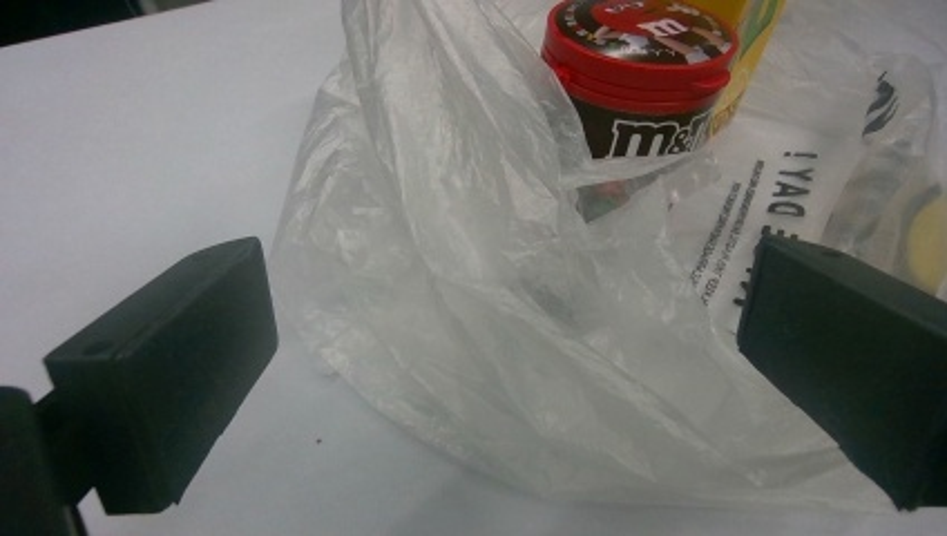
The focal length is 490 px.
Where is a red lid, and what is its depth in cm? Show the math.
Pixel: (639, 50)
Opposite edges: (546, 42), (731, 58)
Apparent size = √((731 − 546)² + (58 − 42)²) = 186 px
True size ≈ 5.8 cm
Depth = focal length × true size ÷ apparent size = 490 × 5.8 ÷ 186 = 15.3 cm
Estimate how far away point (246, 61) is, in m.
0.305
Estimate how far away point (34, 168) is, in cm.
22.1
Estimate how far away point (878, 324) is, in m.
0.063
